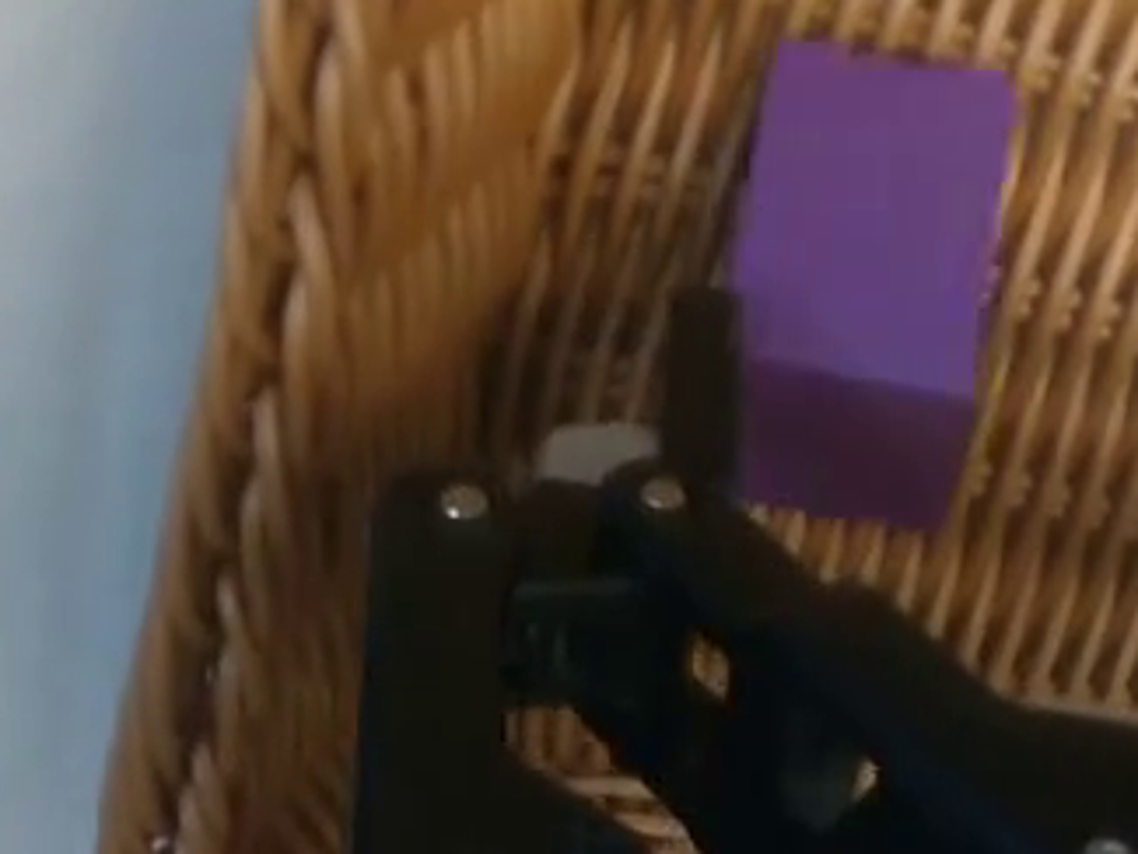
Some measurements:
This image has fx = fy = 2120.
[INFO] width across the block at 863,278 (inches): 1.2
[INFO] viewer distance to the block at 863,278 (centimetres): 24.5
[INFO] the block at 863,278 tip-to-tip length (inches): 2.3
